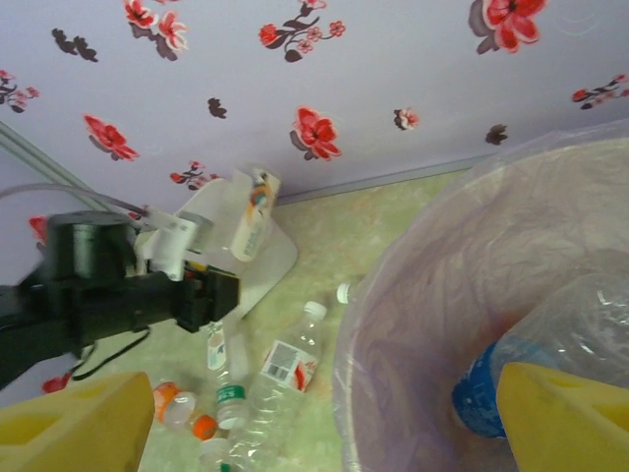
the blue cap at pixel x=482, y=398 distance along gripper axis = 13 cm
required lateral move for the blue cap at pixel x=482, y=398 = Right
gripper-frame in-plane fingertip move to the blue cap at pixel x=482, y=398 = Right by 11 cm, down by 14 cm
